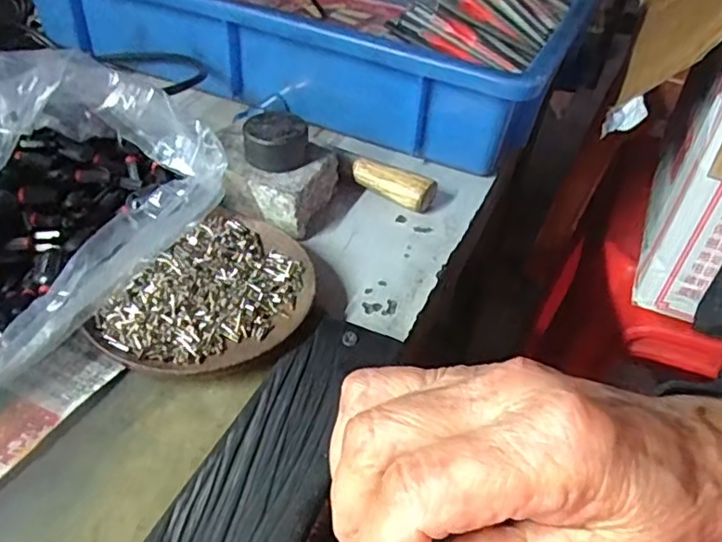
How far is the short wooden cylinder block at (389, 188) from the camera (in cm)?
39.2
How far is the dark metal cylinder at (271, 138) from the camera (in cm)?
36.4
